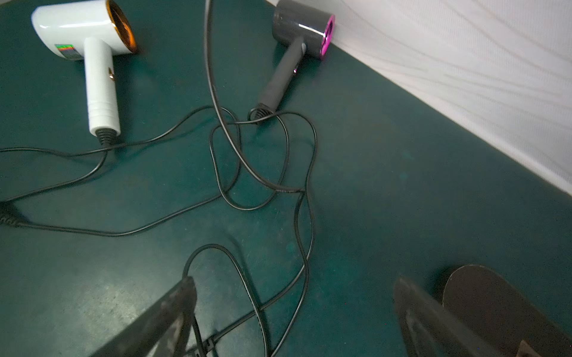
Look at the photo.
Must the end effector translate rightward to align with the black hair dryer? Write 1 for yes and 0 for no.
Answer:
1
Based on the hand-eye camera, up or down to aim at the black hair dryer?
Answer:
From the wrist cam's viewpoint, getting the tool on the black hair dryer means going up.
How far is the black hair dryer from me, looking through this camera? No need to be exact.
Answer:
The black hair dryer sits 16in from the camera.
